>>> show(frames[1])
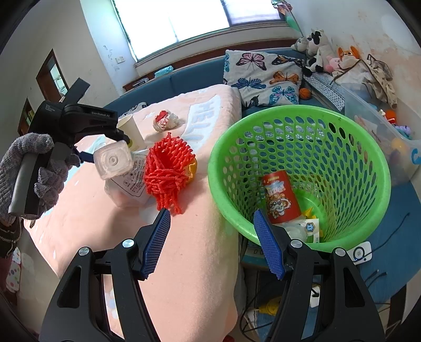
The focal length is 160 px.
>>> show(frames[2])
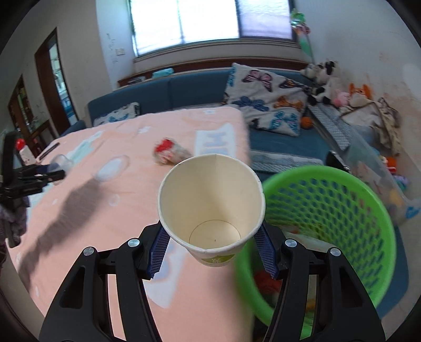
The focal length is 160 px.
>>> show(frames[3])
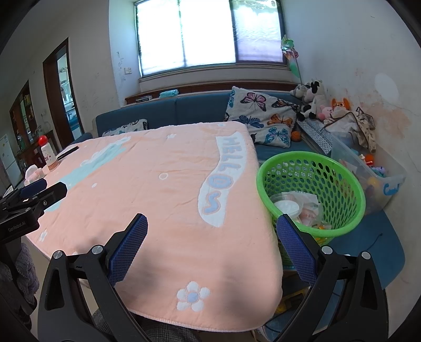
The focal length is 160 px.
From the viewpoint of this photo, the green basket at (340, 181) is 13.2 inches away.
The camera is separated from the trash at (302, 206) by 13.0 inches.
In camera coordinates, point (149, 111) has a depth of 56.0 inches.
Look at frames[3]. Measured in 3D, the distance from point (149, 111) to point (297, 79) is 65.2 inches.
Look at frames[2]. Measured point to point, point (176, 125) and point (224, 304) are 17.2 inches apart.
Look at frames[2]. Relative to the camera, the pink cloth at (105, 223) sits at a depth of 8.6 inches.
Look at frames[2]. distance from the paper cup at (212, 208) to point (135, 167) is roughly 9.8 inches
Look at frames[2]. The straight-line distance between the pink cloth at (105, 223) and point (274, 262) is 10.3 inches.
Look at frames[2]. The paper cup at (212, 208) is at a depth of 5.5 inches.
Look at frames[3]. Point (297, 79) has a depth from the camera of 57.7 inches.
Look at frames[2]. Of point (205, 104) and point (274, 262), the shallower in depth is point (274, 262).
